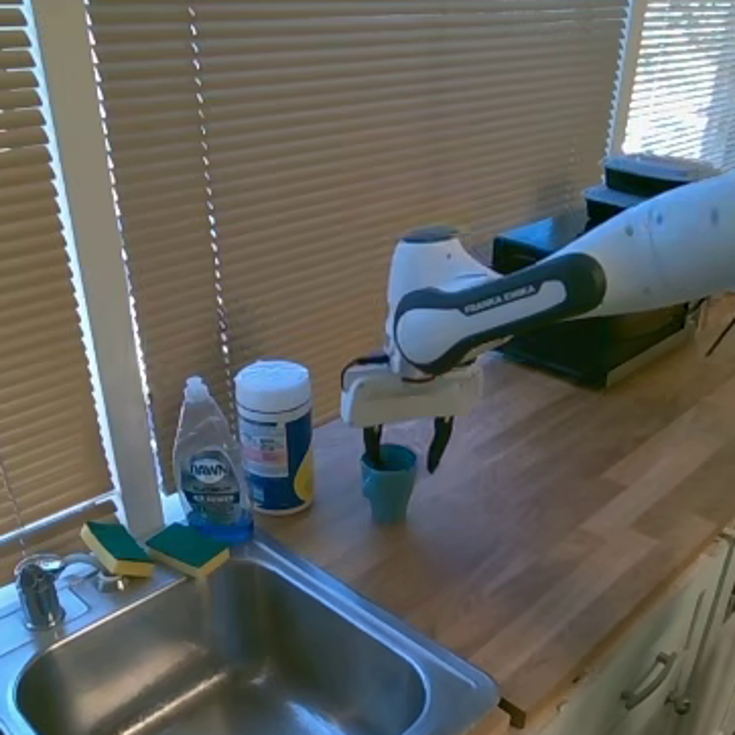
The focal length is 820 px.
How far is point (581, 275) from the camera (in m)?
0.800
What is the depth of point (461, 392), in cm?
113.1
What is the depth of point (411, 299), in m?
0.923
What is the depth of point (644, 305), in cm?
81.9
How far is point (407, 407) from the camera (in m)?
1.113
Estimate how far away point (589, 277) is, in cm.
79.8
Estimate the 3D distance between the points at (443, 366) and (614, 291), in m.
0.203
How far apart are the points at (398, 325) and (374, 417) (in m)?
0.199
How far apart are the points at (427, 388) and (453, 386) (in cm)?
4.0
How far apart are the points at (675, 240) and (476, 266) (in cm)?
26.9
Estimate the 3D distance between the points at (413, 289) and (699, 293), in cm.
34.2
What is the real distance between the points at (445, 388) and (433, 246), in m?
0.213
